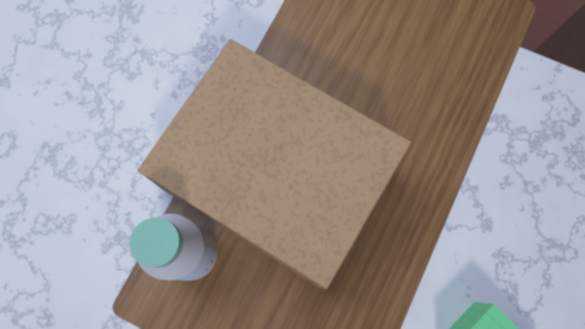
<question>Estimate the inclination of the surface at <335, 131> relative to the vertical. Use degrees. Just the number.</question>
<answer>90</answer>
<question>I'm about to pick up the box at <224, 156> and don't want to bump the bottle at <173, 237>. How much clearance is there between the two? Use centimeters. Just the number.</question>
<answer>1.0</answer>
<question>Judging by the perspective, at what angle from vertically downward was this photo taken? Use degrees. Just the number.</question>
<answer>14</answer>
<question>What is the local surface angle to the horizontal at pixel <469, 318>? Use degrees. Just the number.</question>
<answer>90</answer>
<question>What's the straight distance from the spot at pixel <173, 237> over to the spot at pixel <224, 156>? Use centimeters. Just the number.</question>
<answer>7.9</answer>
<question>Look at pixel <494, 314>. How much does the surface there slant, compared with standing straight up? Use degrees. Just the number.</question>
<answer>90</answer>
